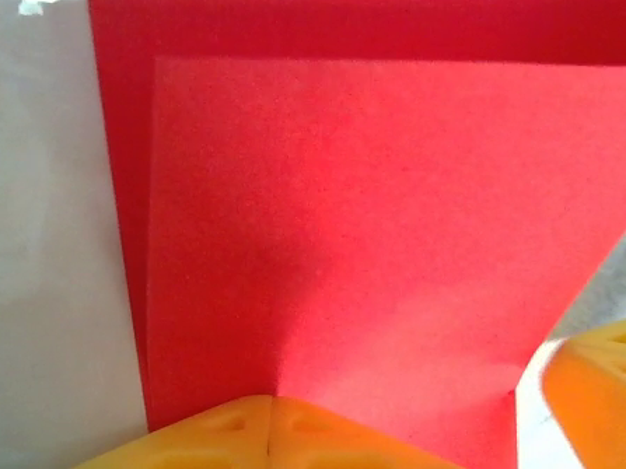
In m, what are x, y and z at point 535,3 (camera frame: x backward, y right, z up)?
(-0.086, 0.034, 0.035)

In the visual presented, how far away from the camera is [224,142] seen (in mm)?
63

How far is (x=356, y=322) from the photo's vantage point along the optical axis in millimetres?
93

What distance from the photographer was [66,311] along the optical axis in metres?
0.063

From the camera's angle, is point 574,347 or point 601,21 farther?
point 574,347

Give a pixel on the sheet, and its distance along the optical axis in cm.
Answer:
[385,203], 8.2 cm

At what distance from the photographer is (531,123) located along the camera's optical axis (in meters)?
0.087

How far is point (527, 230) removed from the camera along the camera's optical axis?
0.104 metres

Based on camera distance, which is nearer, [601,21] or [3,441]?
[3,441]

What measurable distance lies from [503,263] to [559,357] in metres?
0.032

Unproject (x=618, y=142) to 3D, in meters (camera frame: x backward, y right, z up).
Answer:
(-0.101, 0.053, 0.016)

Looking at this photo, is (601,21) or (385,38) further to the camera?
(601,21)

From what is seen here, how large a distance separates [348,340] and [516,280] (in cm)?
3.9

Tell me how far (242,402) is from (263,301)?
0.060 feet

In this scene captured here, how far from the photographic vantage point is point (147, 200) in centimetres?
6.2

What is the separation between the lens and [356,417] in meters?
0.109

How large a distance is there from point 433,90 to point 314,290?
0.033 m

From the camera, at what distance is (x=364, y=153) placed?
74mm
